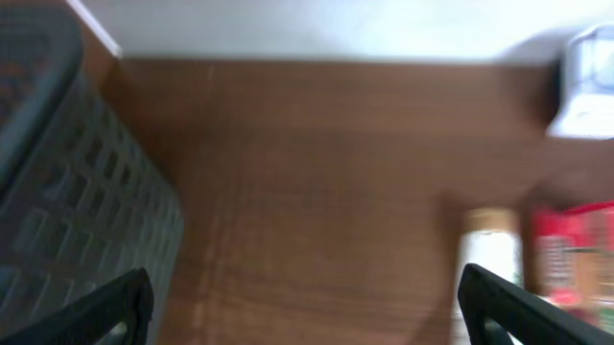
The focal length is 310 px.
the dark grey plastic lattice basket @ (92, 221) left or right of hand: Left.
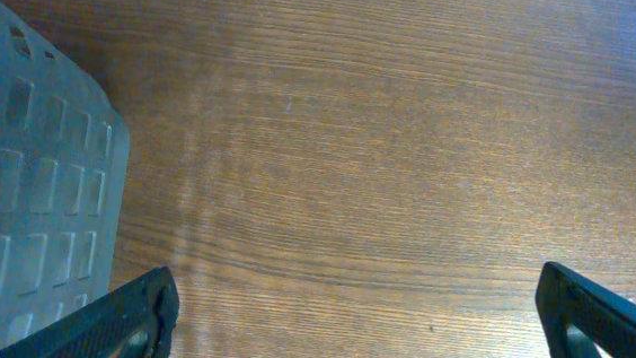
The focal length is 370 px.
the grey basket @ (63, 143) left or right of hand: Left.
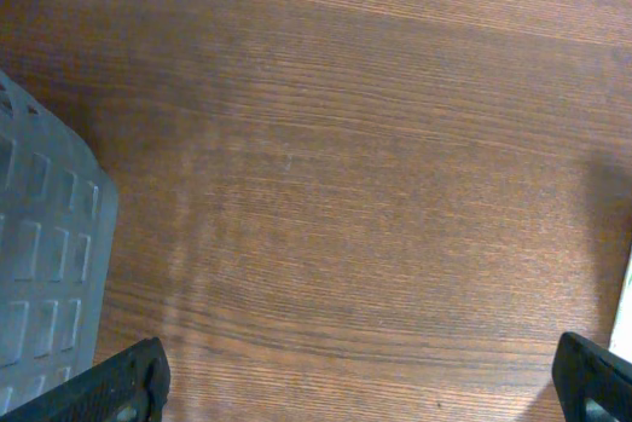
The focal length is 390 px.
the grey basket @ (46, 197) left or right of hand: Left.
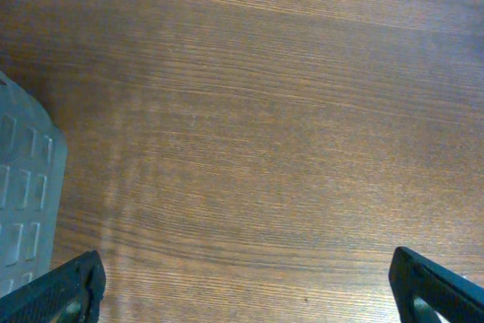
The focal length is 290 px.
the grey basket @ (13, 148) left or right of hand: Left.
